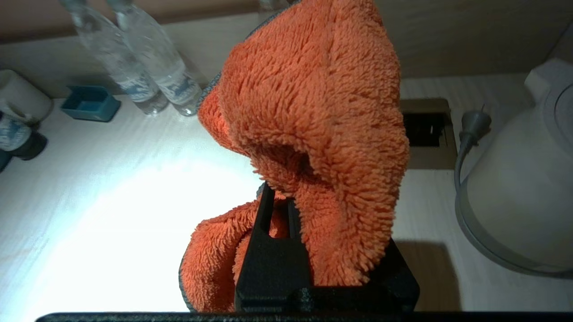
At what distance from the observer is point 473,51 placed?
41.3 centimetres

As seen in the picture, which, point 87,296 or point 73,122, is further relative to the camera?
point 73,122

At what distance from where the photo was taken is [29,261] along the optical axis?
47.5cm

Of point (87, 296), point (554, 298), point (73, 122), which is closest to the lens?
point (554, 298)

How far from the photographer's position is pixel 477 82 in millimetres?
440

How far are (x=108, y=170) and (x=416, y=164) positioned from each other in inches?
21.18

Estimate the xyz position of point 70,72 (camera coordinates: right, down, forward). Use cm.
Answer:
(-43.8, -18.1, 58.0)

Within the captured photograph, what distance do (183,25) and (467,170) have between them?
46.6 cm

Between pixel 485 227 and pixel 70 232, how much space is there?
606mm

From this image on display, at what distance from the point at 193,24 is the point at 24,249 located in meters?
0.47

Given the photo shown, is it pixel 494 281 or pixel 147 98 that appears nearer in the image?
pixel 494 281

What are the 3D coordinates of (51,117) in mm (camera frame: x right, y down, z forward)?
(-553, -104, 673)

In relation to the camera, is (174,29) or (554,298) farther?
(174,29)

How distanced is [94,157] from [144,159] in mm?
124

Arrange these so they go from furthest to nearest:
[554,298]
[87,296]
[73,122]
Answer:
[73,122] → [87,296] → [554,298]

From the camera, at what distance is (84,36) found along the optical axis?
1.432 feet

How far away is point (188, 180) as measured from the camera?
0.49 m

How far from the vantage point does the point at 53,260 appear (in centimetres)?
46.5

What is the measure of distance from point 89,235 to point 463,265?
0.55m

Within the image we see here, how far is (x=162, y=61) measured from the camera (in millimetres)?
448

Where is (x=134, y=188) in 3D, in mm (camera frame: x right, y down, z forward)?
(-268, 46, 506)

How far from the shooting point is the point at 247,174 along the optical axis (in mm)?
466

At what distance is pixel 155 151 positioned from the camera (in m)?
0.54
